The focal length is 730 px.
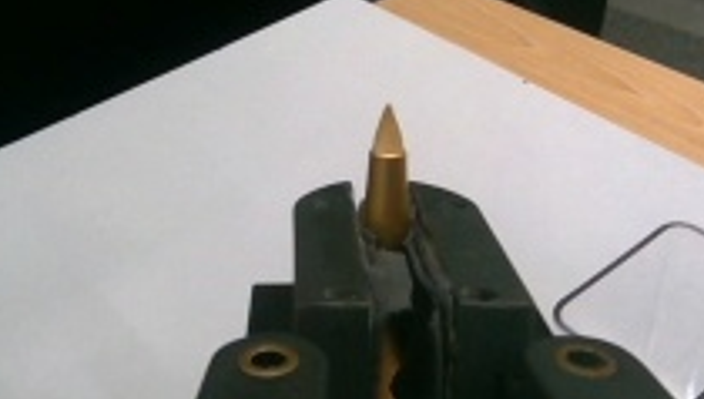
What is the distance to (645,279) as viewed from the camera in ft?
0.783

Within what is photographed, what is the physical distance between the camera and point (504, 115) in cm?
46.1

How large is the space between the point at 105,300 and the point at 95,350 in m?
0.033

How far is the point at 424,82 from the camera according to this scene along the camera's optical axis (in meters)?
0.499

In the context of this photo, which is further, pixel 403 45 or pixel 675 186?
pixel 403 45

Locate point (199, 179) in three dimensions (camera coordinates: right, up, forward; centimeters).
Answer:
(-9.4, 1.2, 44.4)

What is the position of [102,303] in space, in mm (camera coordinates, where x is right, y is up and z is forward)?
(-131, -55, 373)

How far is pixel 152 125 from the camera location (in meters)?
0.494

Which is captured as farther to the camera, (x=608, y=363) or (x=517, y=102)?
(x=517, y=102)

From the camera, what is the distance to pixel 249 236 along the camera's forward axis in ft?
1.316

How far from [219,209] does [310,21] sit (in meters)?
0.222

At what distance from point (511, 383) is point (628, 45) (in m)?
1.773

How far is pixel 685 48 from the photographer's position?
1.657 m

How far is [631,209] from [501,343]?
0.334 m

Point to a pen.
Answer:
(380, 169)

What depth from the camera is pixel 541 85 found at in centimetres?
51.6

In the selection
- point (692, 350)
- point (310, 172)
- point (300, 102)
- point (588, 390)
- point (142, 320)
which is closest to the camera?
point (588, 390)

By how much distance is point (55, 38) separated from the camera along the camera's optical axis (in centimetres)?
98.4
